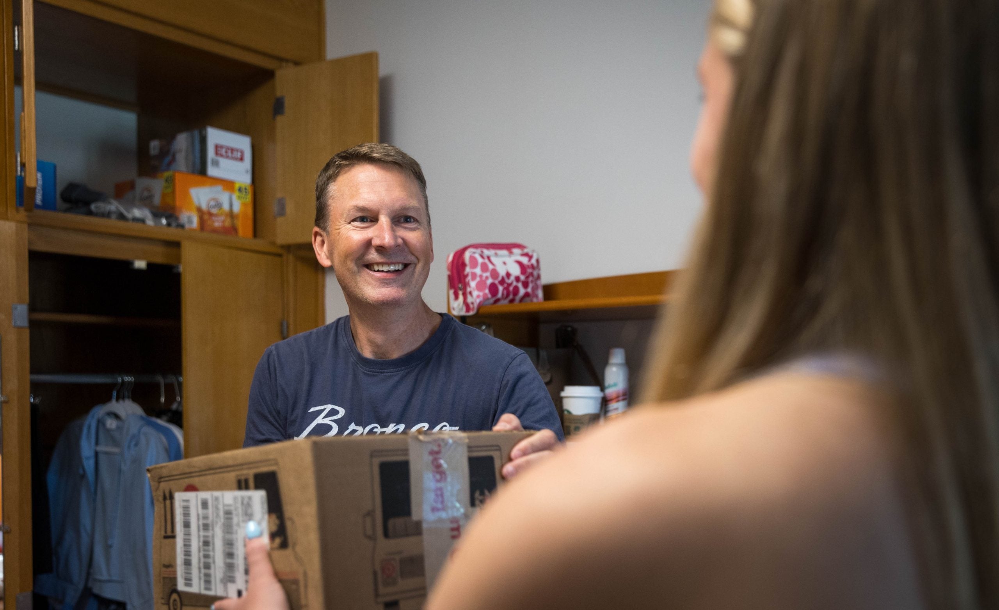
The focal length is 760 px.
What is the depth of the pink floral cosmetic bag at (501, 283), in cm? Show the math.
Edge pixels: (448, 279), (541, 279)
Real size ≈ 26.8 cm
Size in pixels = 541 - 448 = 93 px
Depth = focal length * real size / size in pixels = 760 * 26.8 / 93 = 219.0 cm
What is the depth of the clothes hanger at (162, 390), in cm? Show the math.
Edge pixels: (158, 374), (162, 407)
Real size ≈ 13.5 cm
Size in pixels = sqrt((162 - 158)^2 + (407 - 374)^2) = 33 px
Depth = focal length * real size / size in pixels = 760 * 13.5 / 33 = 310.9 cm
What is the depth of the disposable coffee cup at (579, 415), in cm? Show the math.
Edge pixels: (568, 385), (568, 438)
Real size ≈ 13.9 cm
Size in pixels = 438 - 385 = 53 px
Depth = focal length * real size / size in pixels = 760 * 13.9 / 53 = 199.3 cm
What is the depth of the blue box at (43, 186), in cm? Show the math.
Edge pixels: (37, 160), (37, 208)
Real size ≈ 16.0 cm
Size in pixels = 208 - 160 = 48 px
Depth = focal length * real size / size in pixels = 760 * 16.0 / 48 = 253.3 cm
